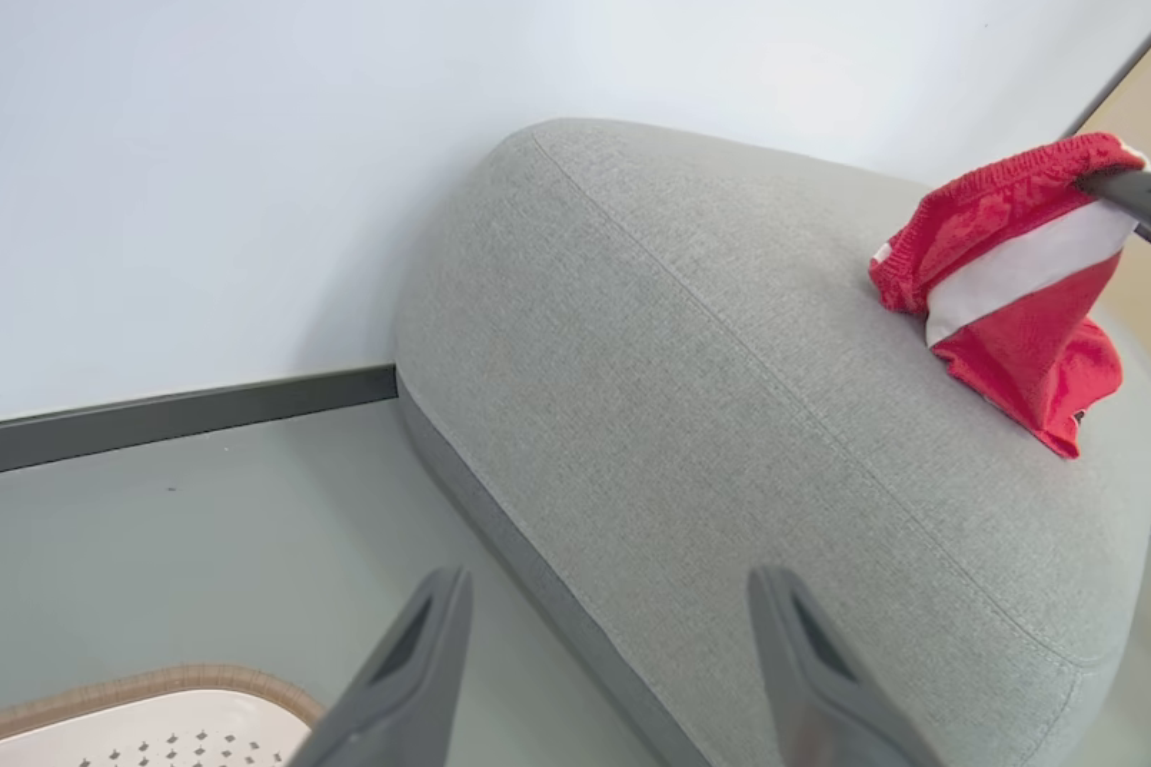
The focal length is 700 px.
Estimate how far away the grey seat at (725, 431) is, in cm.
44.7
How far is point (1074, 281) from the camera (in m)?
0.374
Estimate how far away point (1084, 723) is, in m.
0.393
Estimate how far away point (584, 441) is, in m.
0.464
